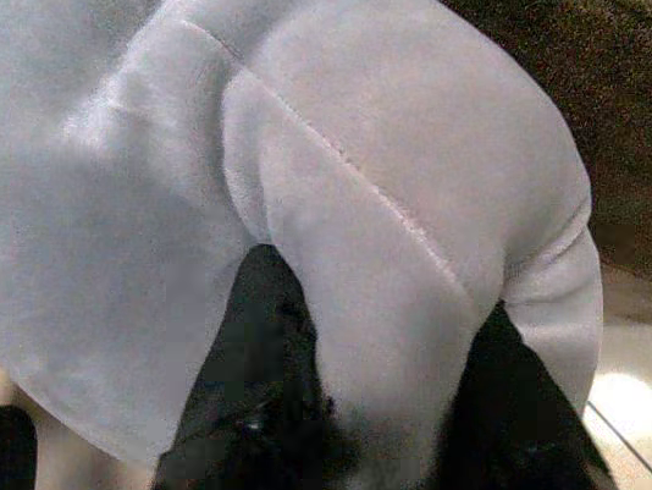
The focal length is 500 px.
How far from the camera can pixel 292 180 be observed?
2.72 inches

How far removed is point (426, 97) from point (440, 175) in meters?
0.01

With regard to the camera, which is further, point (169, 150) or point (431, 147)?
point (169, 150)

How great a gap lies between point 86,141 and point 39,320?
0.04 meters

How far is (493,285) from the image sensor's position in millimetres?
63

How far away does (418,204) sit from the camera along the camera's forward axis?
6.1 centimetres

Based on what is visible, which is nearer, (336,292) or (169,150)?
(336,292)

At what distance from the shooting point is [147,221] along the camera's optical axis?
9.4cm

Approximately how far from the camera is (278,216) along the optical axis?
7.2 cm

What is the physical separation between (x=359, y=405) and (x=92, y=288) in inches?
2.63

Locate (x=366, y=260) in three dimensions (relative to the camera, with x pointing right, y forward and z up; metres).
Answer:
(0.005, 0.061, -0.002)

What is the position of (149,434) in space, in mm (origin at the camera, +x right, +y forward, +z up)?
(-42, 117, -45)

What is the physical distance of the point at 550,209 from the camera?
0.261 ft

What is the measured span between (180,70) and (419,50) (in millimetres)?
40

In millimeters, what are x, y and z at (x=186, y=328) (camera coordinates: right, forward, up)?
(-29, 102, -17)

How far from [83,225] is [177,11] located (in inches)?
1.73

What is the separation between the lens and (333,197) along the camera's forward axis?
0.07 meters

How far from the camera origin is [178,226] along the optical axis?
94 mm

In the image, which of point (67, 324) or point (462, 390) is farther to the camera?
point (67, 324)

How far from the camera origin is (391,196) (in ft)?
0.20

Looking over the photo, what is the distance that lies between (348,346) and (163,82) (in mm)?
56
